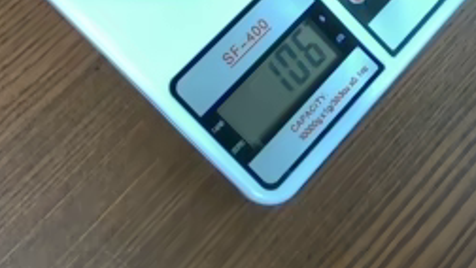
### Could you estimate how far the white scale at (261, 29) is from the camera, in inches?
The camera sees the white scale at (261, 29) at a depth of 9.3 inches.

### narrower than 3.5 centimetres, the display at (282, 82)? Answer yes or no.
yes

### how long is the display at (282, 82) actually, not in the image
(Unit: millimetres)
Lengthwise, the display at (282, 82) comes in at around 50 millimetres.

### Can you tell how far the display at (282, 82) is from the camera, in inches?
The display at (282, 82) sits 9.2 inches from the camera.

